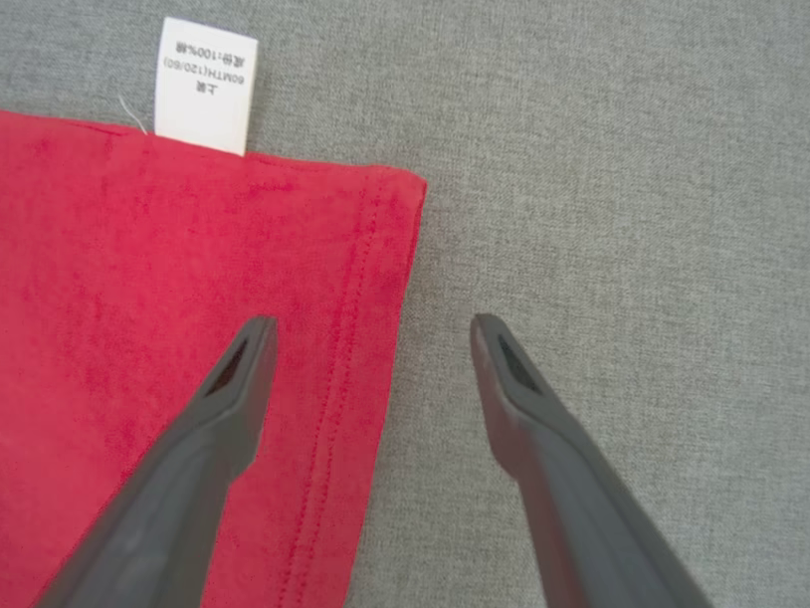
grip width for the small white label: 2.5 centimeters
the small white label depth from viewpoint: 13.0 centimeters
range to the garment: 13.6 centimeters
